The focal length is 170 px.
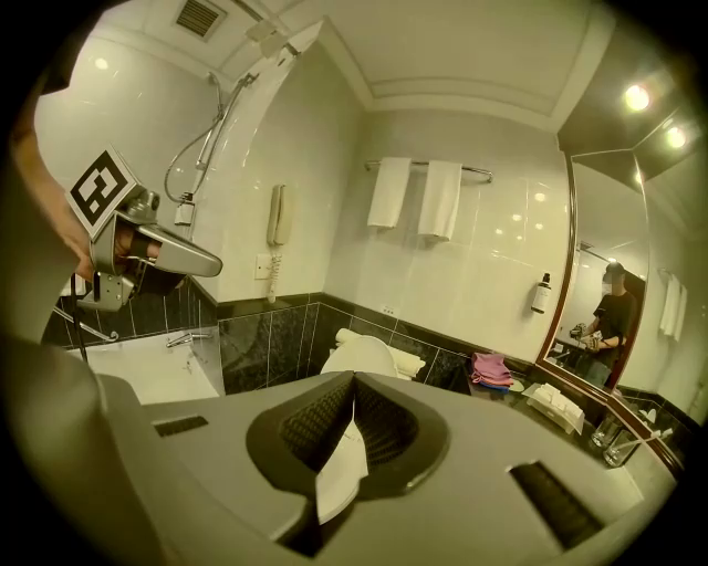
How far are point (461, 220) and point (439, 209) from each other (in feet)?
0.473

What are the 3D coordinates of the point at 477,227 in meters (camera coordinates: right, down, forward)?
(0.531, -0.268, 0.611)

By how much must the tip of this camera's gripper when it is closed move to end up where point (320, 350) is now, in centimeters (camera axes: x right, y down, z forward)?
(-21.6, 34.2, 89.8)

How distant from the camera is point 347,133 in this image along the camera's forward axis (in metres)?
0.712

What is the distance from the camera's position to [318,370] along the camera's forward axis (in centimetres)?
102.1

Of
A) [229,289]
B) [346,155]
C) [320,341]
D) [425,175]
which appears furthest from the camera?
[320,341]

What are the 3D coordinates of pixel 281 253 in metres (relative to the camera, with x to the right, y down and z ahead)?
(-0.302, -0.141, 0.639)

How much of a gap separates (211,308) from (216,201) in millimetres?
358

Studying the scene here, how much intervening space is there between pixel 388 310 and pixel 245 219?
0.706 m

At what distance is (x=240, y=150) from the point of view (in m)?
0.376

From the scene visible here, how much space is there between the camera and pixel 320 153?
2.038ft

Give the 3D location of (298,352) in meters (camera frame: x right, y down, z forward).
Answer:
(-0.338, 0.374, 0.918)

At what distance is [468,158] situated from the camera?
0.588m

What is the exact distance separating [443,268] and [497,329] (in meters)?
0.372

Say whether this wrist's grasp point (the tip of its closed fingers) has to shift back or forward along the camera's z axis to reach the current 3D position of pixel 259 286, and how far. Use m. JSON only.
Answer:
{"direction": "forward", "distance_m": 0.479}

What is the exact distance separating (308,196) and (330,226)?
0.722 ft

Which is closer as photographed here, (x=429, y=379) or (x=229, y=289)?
(x=229, y=289)

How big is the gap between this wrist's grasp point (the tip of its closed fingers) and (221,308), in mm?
566

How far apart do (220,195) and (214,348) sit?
548 millimetres

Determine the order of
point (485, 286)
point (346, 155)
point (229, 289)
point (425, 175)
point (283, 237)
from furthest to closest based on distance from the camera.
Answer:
point (346, 155), point (425, 175), point (485, 286), point (283, 237), point (229, 289)

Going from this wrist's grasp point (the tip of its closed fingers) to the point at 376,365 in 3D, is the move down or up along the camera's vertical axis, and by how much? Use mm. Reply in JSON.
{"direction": "down", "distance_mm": 256}

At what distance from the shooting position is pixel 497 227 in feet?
1.880

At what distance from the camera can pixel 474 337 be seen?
638 millimetres

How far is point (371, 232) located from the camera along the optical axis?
0.823 metres

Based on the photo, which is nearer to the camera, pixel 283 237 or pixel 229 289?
pixel 229 289

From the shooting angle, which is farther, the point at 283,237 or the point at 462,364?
the point at 462,364

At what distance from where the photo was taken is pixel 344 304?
90.8cm
